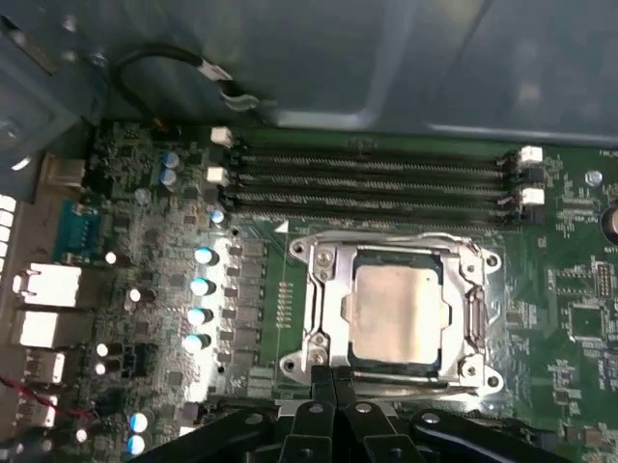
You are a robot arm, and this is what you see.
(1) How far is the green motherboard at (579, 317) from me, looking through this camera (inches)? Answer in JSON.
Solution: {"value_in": 7.1}
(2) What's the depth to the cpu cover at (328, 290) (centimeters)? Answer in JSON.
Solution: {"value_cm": 17.9}
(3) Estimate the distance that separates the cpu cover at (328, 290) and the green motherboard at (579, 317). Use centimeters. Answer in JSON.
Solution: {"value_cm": 12.0}
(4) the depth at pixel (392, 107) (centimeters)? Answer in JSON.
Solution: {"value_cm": 17.8}
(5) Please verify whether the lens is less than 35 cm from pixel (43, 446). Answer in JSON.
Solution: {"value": true}
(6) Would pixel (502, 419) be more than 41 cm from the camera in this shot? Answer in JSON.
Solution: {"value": false}
